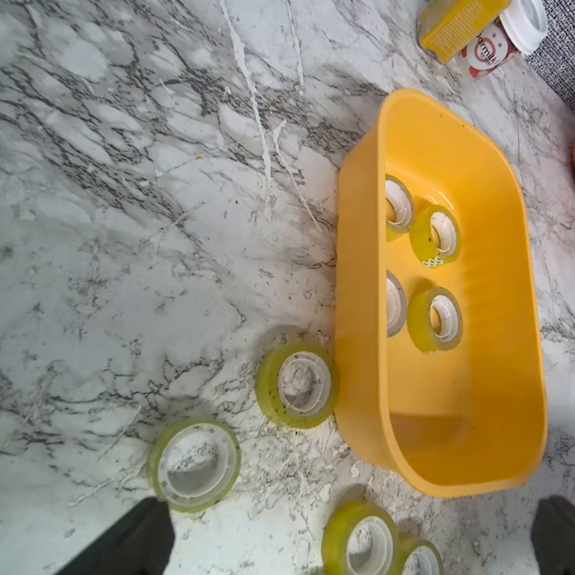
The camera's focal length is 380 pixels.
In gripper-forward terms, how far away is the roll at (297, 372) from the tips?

12.6 cm

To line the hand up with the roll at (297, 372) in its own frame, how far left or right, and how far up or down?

Left 2.9 cm, then down 5.5 cm

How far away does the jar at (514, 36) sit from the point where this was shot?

37.0 cm

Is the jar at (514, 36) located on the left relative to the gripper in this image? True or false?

False

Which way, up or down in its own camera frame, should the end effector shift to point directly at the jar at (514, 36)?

Up

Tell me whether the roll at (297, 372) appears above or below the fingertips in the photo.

Above

